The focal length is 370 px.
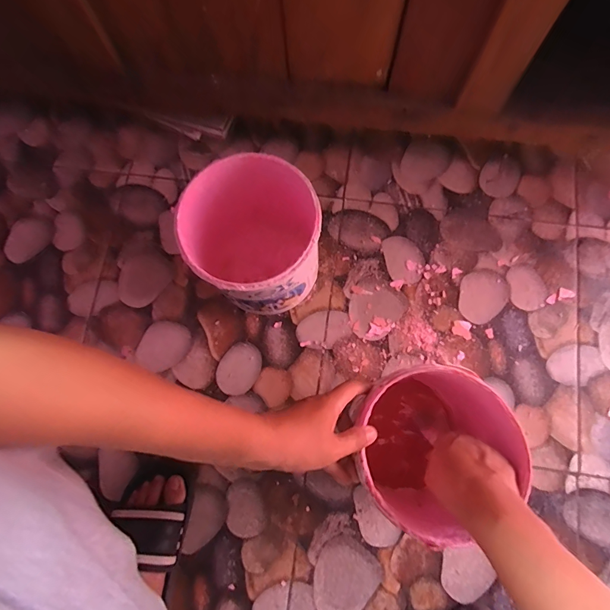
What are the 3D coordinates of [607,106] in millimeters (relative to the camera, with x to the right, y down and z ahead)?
(415, -272, 507)

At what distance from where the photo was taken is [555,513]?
540 millimetres

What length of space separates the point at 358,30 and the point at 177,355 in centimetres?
53.2

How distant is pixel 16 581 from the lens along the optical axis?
0.741 ft

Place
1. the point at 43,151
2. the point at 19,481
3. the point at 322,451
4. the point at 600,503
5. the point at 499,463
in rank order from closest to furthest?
the point at 19,481, the point at 322,451, the point at 499,463, the point at 600,503, the point at 43,151

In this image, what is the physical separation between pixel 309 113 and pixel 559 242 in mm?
472

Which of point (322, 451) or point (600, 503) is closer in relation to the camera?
point (322, 451)

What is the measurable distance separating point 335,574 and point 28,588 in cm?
42.9

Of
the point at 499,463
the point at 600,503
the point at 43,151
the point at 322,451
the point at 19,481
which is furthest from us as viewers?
the point at 43,151

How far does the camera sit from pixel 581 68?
1.603 ft

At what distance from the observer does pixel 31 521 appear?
9.55 inches

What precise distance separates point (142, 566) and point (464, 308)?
1.937ft

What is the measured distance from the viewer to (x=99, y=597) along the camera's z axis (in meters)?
0.274

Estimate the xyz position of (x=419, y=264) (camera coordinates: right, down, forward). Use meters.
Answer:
(0.194, -0.068, 0.624)

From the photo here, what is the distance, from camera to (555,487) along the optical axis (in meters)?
0.545

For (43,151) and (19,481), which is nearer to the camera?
(19,481)

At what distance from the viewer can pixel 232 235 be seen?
0.574 metres

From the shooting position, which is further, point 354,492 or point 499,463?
point 354,492

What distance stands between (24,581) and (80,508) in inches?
2.79

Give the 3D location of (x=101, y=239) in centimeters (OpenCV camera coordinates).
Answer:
(-37.6, -12.1, 68.3)

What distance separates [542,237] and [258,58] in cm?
53.3

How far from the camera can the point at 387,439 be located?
56.4cm

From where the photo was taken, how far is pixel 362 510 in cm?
55.0
